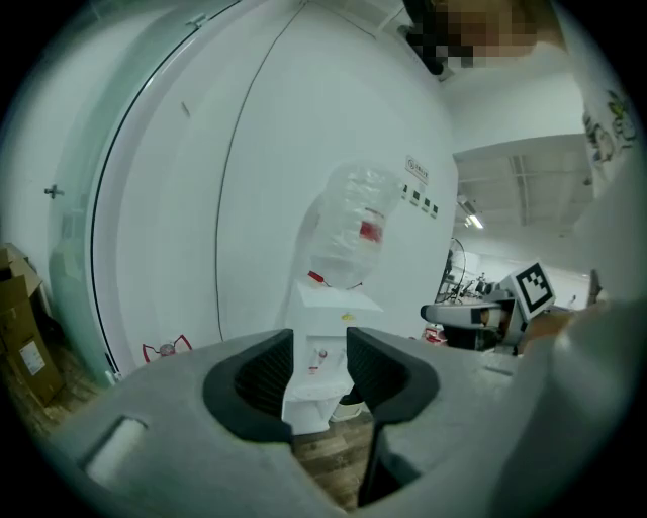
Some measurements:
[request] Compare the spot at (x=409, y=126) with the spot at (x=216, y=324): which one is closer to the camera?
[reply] the spot at (x=216, y=324)
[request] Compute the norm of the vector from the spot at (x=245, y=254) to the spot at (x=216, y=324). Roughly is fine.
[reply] 34 cm
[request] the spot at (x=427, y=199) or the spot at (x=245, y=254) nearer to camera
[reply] the spot at (x=245, y=254)
